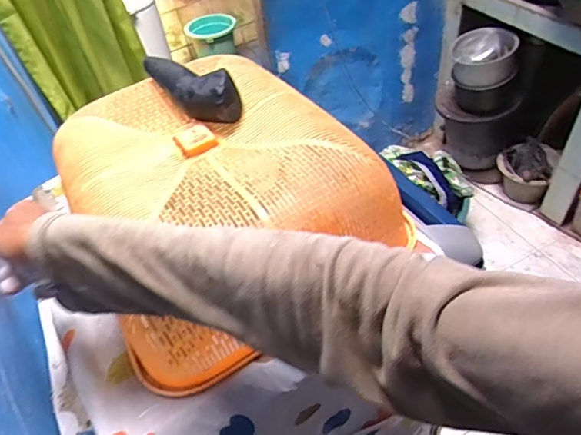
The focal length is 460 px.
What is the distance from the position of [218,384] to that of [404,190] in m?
0.323

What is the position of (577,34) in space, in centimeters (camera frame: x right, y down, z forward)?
(89.4, -56.9, 144.3)

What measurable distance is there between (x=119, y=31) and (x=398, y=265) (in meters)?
1.415

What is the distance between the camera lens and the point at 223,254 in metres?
0.326

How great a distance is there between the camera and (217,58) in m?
0.630

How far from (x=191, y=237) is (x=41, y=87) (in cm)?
133.0

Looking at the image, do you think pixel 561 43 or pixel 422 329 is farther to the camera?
pixel 561 43

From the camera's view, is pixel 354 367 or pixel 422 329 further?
pixel 354 367

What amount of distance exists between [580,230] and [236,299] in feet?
6.082

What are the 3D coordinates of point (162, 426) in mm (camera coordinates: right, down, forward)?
(-116, 191, 420)

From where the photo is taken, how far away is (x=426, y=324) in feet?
0.855

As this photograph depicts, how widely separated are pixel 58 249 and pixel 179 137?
22.0cm

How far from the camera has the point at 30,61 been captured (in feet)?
4.393

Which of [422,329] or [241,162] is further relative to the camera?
[241,162]

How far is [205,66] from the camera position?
631mm

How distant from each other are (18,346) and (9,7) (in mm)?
1137

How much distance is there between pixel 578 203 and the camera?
1.707 metres

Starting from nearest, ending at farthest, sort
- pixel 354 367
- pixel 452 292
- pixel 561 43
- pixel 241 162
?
pixel 452 292 → pixel 354 367 → pixel 241 162 → pixel 561 43

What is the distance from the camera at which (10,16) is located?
1260 millimetres

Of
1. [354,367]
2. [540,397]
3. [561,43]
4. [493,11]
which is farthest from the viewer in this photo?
[493,11]

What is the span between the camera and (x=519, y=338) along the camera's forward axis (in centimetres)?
22.7

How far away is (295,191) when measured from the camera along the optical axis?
42.7 centimetres

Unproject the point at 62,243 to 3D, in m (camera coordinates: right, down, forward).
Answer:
(-0.171, 0.019, 0.345)
